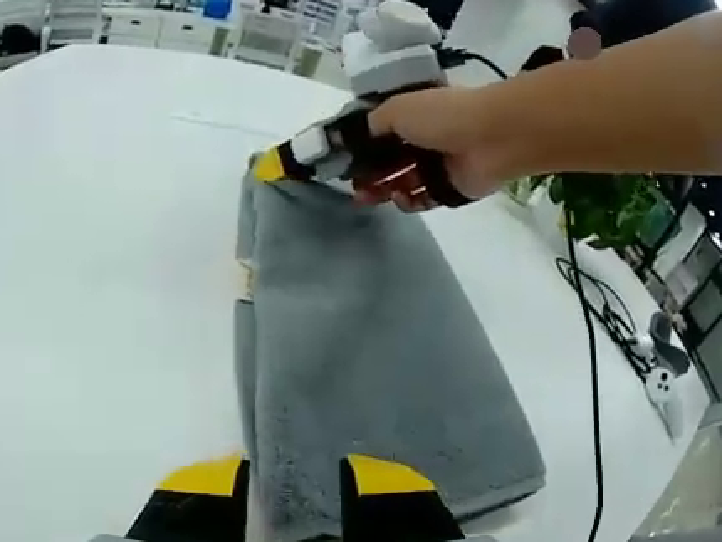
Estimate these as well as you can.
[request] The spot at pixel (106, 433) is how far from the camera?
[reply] Around 117 mm.
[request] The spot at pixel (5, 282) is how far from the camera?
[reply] Around 134 mm.
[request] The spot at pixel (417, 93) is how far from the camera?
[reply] Around 209 mm.
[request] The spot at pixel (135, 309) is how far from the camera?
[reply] Around 173 mm.
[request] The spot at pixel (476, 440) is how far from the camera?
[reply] Around 181 mm.
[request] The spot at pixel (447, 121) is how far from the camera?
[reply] Around 194 mm.
